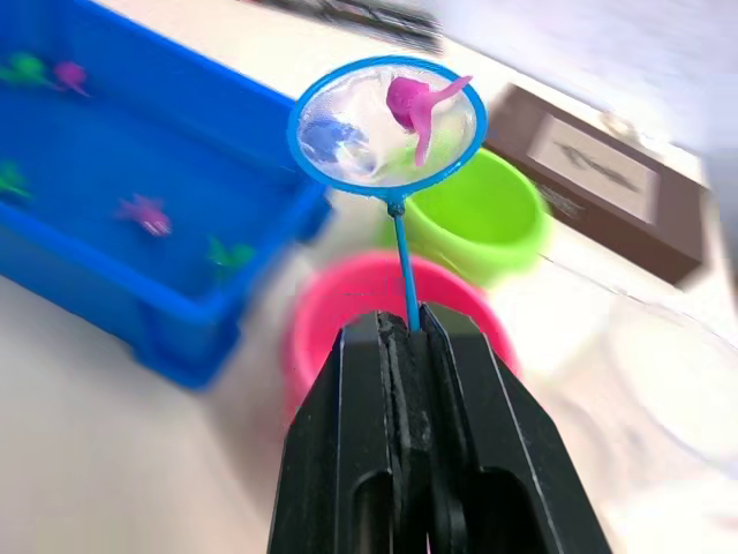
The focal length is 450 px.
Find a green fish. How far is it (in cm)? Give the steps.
Pixel: (27, 69)
Edge pixels: (25, 53), (25, 84)
Apparent size = 84 − 53 = 31 px
True size ≈ 2.4 cm
Depth = focal length × true size / apparent size = 450 × 2.4 / 31 = 34.8 cm
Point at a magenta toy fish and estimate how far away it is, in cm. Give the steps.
Pixel: (144, 210)
Edge pixels: (122, 200), (170, 225)
Apparent size = √((170 − 122)² + (225 − 200)²) = 54 px
True size ≈ 3.7 cm
Depth = focal length × true size / apparent size = 450 × 3.7 / 54 = 30.8 cm
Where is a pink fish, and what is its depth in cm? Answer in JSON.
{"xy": [70, 74], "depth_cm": 34.3}
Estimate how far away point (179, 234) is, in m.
0.29
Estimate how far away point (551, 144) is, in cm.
48.6
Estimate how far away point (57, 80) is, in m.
0.34
